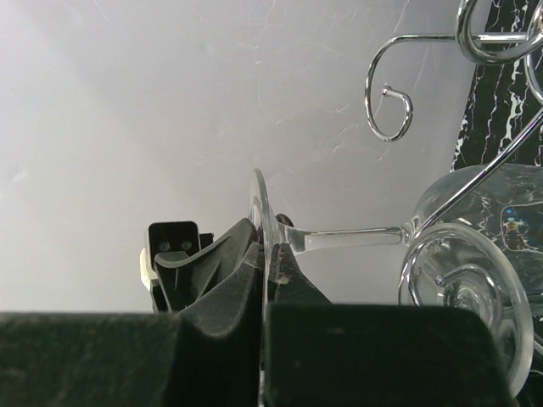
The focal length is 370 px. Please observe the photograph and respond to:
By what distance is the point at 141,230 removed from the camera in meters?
0.582

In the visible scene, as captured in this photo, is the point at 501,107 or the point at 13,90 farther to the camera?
the point at 501,107

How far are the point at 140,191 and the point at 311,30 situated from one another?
34.1 centimetres

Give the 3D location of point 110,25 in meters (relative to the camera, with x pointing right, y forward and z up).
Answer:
(-0.201, 0.470, 0.224)

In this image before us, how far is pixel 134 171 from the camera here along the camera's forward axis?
54.6 cm

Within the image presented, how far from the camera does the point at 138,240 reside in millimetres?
588

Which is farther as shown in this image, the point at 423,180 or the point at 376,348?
the point at 423,180

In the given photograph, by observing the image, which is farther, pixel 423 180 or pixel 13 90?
pixel 423 180

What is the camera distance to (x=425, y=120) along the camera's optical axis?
0.600 metres

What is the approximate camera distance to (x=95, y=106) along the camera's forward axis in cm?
50.3

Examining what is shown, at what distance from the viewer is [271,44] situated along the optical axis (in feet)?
1.677

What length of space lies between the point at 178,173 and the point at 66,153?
0.152 metres

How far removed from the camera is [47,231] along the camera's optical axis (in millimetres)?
558

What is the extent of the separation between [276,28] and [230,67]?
0.082 metres

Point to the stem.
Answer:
[353,233]

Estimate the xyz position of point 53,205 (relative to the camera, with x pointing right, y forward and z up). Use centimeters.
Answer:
(-31.6, 54.5, -0.3)

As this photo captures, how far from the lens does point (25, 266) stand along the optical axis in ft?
1.879

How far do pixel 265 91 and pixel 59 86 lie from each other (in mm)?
269
